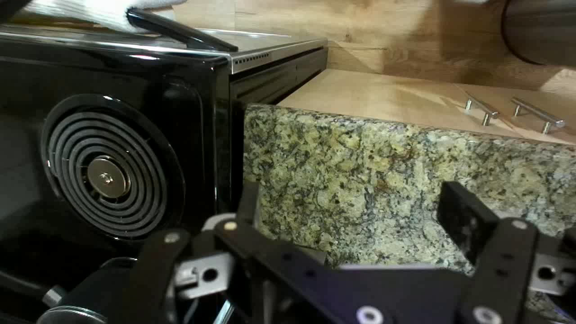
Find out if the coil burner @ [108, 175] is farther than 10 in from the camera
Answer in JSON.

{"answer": true}

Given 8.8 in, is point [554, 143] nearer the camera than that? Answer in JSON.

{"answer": false}

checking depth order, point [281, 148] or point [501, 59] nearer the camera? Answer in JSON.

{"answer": "point [281, 148]"}

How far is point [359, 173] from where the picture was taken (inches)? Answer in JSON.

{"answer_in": 17.1}

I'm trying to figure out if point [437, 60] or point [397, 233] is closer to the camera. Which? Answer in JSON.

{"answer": "point [397, 233]"}

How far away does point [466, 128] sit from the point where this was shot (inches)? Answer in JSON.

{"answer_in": 21.1}

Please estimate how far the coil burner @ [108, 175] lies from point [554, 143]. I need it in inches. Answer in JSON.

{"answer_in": 21.8}

